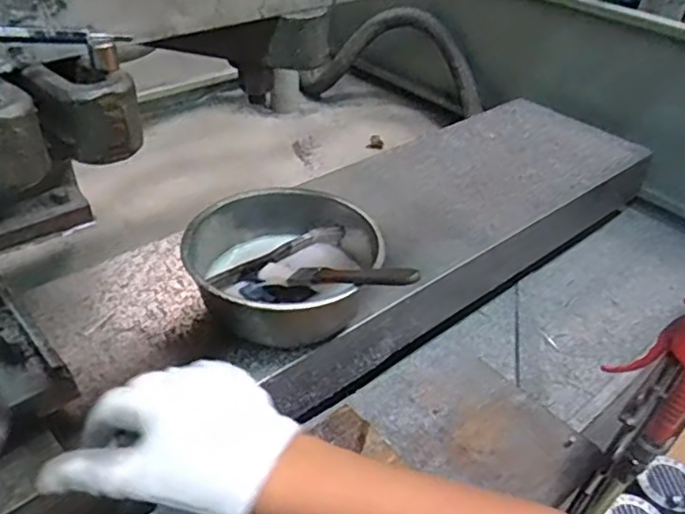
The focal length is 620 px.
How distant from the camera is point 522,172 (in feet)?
2.893

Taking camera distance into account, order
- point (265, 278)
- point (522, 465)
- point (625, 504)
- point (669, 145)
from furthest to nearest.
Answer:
point (669, 145) → point (625, 504) → point (265, 278) → point (522, 465)

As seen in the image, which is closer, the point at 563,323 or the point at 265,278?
the point at 265,278

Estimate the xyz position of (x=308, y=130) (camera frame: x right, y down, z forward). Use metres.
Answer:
(-0.065, -0.247, 1.220)

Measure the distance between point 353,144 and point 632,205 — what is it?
0.502 m

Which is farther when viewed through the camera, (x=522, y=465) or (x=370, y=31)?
(x=370, y=31)

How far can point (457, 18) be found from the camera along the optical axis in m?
1.163

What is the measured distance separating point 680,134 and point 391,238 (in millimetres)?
489

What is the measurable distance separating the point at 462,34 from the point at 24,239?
2.748 ft

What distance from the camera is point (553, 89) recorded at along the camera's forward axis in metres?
1.123

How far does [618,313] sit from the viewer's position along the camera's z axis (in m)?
0.814

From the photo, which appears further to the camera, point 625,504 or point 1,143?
point 625,504

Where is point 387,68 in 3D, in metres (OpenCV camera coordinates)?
(0.095, -0.399, 1.320)

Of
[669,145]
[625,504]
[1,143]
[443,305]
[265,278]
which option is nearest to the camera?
[1,143]

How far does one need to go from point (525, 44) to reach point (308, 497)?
0.964 m

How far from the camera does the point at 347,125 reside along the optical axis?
48.90 inches

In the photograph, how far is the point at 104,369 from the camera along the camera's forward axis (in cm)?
56.3

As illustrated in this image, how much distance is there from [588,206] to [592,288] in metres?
0.177

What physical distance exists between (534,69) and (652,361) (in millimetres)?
726

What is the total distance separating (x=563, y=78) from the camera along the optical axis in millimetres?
1087

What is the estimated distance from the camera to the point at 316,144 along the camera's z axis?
118.7cm

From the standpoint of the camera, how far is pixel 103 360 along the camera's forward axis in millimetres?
571

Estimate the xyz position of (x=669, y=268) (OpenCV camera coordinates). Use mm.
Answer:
(471, 17, 888)
